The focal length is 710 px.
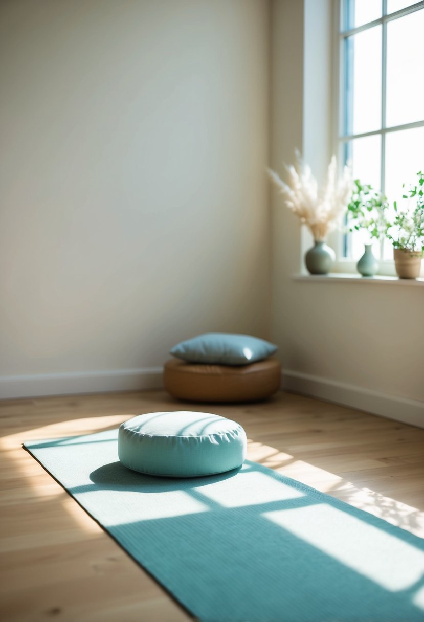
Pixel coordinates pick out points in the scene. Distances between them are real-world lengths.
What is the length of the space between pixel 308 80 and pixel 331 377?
1928 mm

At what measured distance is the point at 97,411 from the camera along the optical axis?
4.03 m

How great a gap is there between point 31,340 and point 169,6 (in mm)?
2350

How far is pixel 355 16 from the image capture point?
448 centimetres

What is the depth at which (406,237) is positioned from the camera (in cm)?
379

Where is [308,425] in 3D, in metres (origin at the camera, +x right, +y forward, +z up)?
(0.50, 3.71, -0.60)

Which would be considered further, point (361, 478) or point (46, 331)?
point (46, 331)

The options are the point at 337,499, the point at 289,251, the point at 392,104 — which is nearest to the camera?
the point at 337,499

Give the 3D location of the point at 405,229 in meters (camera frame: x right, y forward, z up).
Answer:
(1.03, 3.77, 0.43)

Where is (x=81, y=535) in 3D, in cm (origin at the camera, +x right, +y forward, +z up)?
(-41, 221, -70)

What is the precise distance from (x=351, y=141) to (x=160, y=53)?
4.50 ft

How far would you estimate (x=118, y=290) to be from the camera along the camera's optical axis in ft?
15.3

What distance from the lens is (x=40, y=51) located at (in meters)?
4.35

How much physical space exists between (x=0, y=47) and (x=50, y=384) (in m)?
2.06

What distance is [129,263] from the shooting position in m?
4.67

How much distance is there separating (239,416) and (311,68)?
2308mm

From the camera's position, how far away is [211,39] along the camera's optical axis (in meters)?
4.79

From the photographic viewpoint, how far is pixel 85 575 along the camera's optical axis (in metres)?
1.92

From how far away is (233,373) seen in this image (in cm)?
421

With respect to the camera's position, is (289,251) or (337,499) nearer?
(337,499)

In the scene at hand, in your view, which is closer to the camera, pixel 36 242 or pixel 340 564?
pixel 340 564

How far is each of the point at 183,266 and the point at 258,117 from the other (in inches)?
46.7

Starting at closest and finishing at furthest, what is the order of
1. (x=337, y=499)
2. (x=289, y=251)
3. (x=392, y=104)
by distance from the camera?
1. (x=337, y=499)
2. (x=392, y=104)
3. (x=289, y=251)
